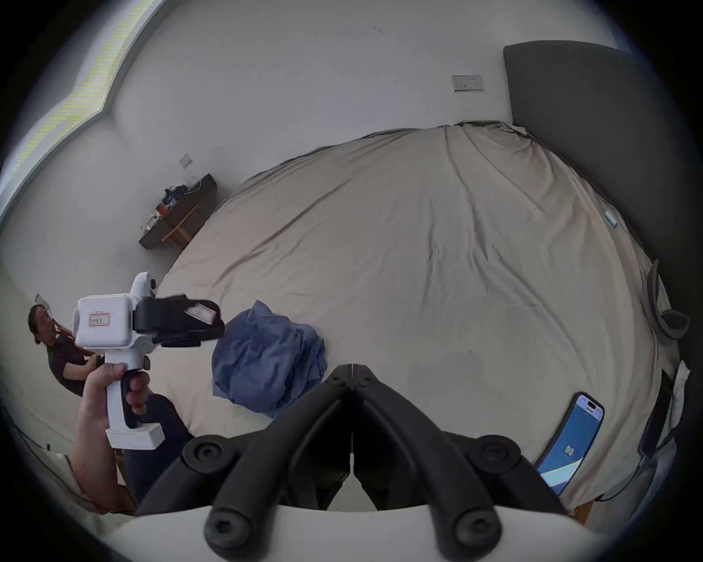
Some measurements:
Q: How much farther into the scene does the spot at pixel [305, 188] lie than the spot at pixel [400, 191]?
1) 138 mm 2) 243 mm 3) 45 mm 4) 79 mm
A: 2)
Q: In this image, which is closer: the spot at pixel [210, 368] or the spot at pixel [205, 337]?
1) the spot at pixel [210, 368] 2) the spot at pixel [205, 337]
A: 2)
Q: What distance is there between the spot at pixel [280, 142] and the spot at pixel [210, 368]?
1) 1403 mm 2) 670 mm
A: 1)
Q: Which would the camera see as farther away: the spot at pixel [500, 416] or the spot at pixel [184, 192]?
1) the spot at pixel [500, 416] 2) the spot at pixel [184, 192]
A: 2)
